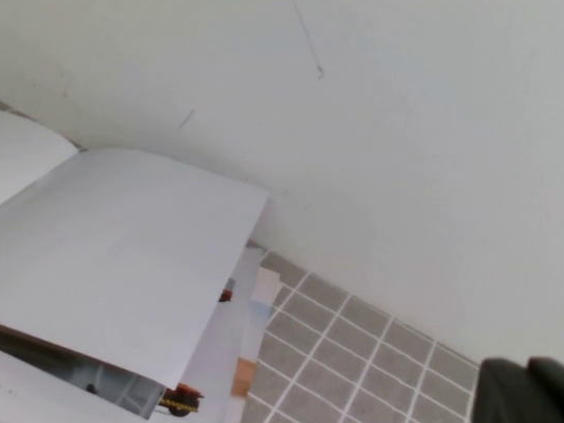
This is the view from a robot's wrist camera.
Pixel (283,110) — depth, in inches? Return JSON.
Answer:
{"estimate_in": 21.5}
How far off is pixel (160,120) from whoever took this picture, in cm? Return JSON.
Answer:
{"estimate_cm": 61.0}
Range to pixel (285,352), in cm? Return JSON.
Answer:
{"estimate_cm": 48.2}
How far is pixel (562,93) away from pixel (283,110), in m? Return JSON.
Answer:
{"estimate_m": 0.217}
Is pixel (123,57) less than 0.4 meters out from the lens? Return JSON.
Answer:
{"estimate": false}
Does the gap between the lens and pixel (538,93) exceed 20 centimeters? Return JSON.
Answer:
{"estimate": true}
